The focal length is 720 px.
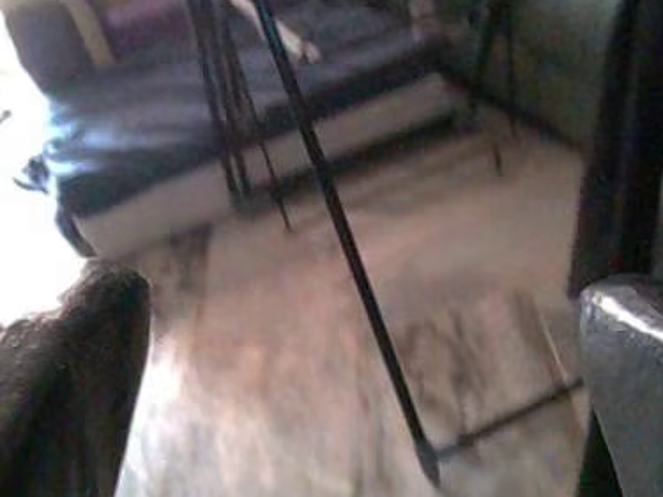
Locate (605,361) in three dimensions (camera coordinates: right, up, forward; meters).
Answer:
(0.036, -0.015, 0.094)

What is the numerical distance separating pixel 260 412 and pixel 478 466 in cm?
33.3

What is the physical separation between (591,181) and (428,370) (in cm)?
59.9

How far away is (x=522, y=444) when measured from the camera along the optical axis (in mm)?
952

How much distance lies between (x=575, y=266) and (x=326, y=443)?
0.542 metres

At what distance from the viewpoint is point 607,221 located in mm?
523

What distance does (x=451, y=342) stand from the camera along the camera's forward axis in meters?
1.122

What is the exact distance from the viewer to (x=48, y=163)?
1421 mm

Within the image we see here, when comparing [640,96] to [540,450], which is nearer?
[640,96]

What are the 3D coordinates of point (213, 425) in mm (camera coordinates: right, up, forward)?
(-179, -267, 1081)

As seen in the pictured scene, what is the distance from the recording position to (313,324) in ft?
3.983

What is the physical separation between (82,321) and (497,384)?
1.014m

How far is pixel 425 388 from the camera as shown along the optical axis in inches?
41.71

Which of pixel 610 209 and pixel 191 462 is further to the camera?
pixel 191 462

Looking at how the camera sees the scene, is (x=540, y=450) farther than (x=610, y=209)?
Yes

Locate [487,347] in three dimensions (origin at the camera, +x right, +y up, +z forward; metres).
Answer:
(0.237, -0.151, 1.100)

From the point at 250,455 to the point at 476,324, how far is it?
40.5 centimetres

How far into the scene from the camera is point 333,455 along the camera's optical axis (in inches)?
39.17

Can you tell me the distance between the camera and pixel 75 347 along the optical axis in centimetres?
7.2

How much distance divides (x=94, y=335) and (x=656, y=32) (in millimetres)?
432

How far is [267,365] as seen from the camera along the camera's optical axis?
3.798ft
